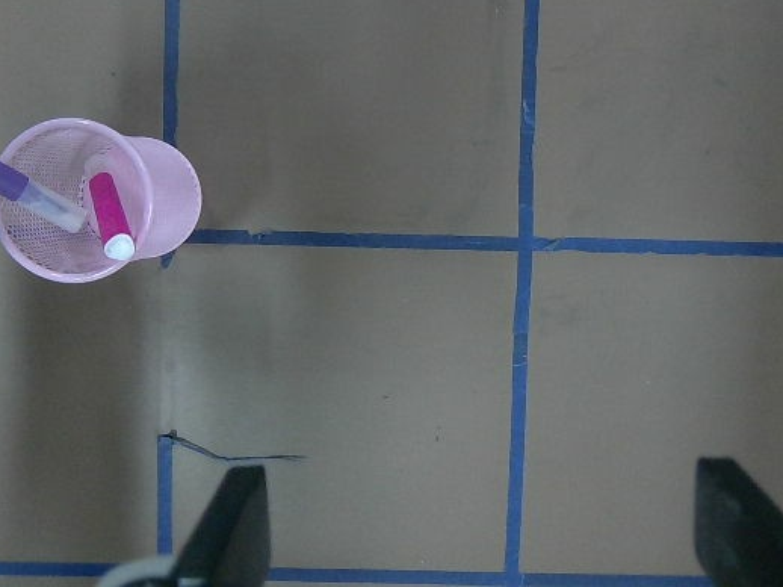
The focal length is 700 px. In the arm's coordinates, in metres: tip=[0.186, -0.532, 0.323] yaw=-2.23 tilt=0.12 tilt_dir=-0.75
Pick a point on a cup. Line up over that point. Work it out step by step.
Cup: pixel (150, 186)
Spot straight below the gripper: (439, 310)
Gap right in the image ~ -0.160 m
Gap up in the image ~ 0.084 m
Image right, in the arm's axes = (cos(yaw), sin(yaw)) = (cos(-2.23), sin(-2.23)) = (-0.612, -0.790)
Image up, in the arm's axes = (-sin(yaw), cos(yaw)) = (0.790, -0.612)
Move = gap right * image right + gap up * image up = -0.160 * (-0.612, -0.790) + 0.084 * (0.790, -0.612) = (0.164, 0.075) m
Target = tip + move = (0.186, -0.532) + (0.164, 0.075) = (0.350, -0.457) m
Length of the move = sqrt(0.164**2 + 0.075**2) = 0.180 m
Lined up before the move (within 0.02 m)? 0.180 >= 0.02, so no
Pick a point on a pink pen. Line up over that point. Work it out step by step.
Pink pen: pixel (109, 217)
Spot straight below the gripper: (439, 310)
Gap right in the image ~ -0.180 m
Gap up in the image ~ 0.068 m
Image right, in the arm's axes = (cos(yaw), sin(yaw)) = (cos(-2.23), sin(-2.23)) = (-0.612, -0.790)
Image up, in the arm's axes = (-sin(yaw), cos(yaw)) = (0.790, -0.612)
Move = gap right * image right + gap up * image up = -0.180 * (-0.612, -0.790) + 0.068 * (0.790, -0.612) = (0.164, 0.101) m
Target = tip + move = (0.186, -0.532) + (0.164, 0.101) = (0.350, -0.431) m
Length of the move = sqrt(0.164**2 + 0.101**2) = 0.193 m
Lined up before the move (within 0.02 m)? 0.193 >= 0.02, so no
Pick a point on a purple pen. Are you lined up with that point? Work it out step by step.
Purple pen: pixel (6, 179)
Spot straight below the gripper: (439, 310)
Gap right in the image ~ -0.214 m
Gap up in the image ~ 0.086 m
Image right, in the arm's axes = (cos(yaw), sin(yaw)) = (cos(-2.23), sin(-2.23)) = (-0.612, -0.790)
Image up, in the arm's axes = (-sin(yaw), cos(yaw)) = (0.790, -0.612)
Move = gap right * image right + gap up * image up = -0.214 * (-0.612, -0.790) + 0.086 * (0.790, -0.612) = (0.199, 0.116) m
Target = tip + move = (0.186, -0.532) + (0.199, 0.116) = (0.385, -0.416) m
Length of the move = sqrt(0.199**2 + 0.116**2) = 0.230 m
Lined up (within 0.02 m)? 0.230 >= 0.02, so no
